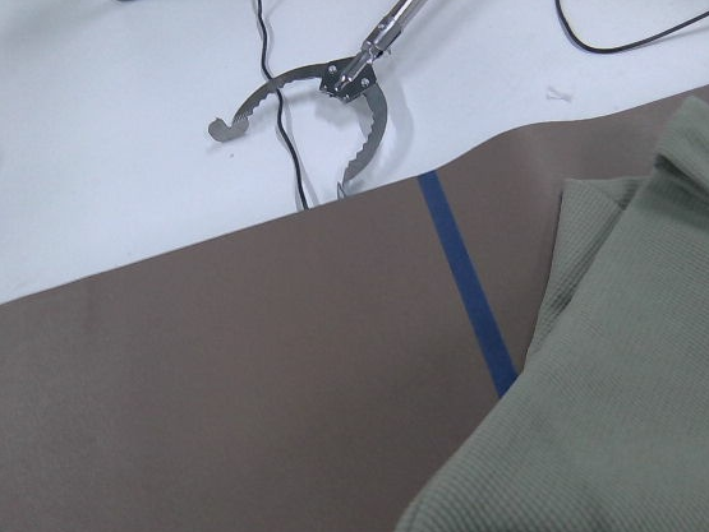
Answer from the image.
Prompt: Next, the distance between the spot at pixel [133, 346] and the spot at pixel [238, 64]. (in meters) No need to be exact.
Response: That's roughly 0.35 meters.

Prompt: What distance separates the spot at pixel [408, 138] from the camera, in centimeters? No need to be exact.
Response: Looks like 47 centimeters.

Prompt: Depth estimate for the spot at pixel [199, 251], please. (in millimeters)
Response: The camera is 314 millimeters from the spot at pixel [199, 251].

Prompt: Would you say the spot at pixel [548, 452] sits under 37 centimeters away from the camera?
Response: yes

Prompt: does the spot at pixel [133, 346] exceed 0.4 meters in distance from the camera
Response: no

